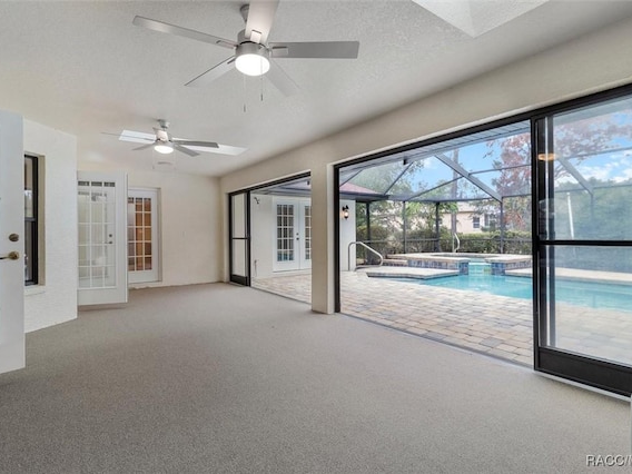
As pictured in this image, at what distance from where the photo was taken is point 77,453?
173 centimetres

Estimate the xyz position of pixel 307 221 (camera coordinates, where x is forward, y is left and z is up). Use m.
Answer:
(9.82, 0.25, 0.45)

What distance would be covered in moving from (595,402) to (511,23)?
2.58m

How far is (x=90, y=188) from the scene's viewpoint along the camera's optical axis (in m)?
5.10

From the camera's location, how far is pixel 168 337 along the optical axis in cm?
371

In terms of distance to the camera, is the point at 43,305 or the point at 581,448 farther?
the point at 43,305

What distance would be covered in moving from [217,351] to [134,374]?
0.76 metres

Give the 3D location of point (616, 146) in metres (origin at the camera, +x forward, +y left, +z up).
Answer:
(2.40, -2.17, 0.65)

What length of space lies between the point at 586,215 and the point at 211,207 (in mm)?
7137

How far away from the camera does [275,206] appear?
30.0 ft

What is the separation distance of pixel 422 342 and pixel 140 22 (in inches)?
139

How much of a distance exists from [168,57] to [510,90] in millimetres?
2752

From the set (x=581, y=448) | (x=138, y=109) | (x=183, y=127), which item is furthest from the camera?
(x=183, y=127)

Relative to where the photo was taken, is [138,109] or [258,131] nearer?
[138,109]

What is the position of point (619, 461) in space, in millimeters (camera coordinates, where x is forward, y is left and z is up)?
(1667, -1523, -1127)

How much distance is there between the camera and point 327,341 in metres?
3.54

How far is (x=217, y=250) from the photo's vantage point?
8.07m

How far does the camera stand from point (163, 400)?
7.54 feet

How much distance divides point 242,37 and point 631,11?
241 centimetres

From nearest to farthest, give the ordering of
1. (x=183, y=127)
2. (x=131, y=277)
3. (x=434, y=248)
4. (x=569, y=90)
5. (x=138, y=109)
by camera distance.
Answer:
1. (x=569, y=90)
2. (x=138, y=109)
3. (x=183, y=127)
4. (x=131, y=277)
5. (x=434, y=248)

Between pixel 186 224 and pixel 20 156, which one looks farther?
pixel 186 224

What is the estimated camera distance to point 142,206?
23.8ft

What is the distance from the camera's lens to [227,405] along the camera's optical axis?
2220 mm
